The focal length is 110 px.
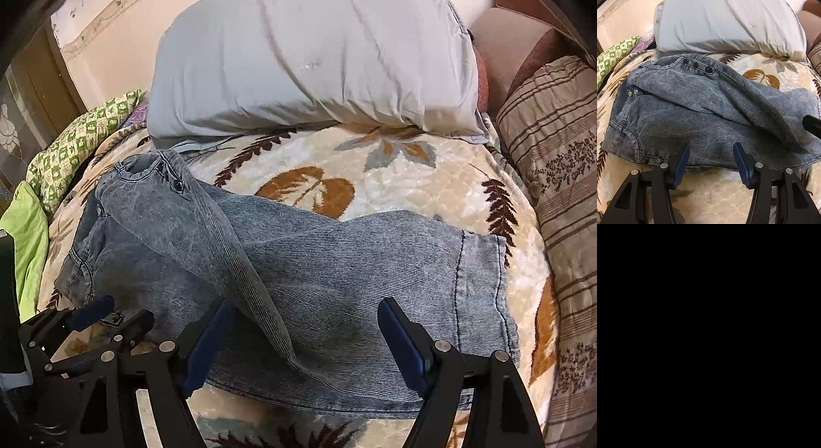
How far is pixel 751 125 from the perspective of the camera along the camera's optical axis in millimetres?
198

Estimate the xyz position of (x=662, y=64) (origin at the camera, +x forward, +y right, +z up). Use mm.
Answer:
(252, -127, 130)

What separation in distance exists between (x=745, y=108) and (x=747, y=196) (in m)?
0.169

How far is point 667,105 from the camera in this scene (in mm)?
232

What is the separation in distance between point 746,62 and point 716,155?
0.931 ft

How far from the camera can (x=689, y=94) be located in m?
0.214

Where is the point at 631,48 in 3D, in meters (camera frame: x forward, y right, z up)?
(0.431, -0.469, 0.393)

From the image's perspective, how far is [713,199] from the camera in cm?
14.2

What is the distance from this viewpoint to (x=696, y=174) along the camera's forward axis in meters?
0.169

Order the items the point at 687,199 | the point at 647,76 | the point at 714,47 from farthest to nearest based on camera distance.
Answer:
the point at 714,47 > the point at 647,76 > the point at 687,199

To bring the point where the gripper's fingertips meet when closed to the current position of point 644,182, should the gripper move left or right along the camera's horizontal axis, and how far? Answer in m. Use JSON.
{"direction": "left", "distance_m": 0.050}

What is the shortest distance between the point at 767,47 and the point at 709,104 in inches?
11.78

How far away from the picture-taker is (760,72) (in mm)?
290

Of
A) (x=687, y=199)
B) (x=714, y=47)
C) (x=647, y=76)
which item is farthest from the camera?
(x=714, y=47)

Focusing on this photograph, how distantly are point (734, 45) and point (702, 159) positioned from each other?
1.117 ft

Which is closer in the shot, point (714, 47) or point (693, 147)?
point (693, 147)

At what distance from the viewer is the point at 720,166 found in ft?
0.494

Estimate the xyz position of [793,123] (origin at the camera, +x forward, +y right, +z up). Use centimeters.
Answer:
(17.8, 18.2, -2.3)

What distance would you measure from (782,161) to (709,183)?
15.0 centimetres

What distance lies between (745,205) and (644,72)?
379 mm

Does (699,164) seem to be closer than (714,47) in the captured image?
Yes

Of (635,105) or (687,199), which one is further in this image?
(635,105)

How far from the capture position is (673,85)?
0.215m

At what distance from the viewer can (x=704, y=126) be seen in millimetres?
194

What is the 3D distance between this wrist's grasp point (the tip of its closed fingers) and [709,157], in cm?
4.7

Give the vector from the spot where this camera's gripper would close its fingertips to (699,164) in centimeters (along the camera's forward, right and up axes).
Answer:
(2.4, -1.6, -4.1)

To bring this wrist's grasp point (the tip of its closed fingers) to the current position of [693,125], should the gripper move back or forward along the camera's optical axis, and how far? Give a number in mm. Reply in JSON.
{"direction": "forward", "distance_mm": 68}
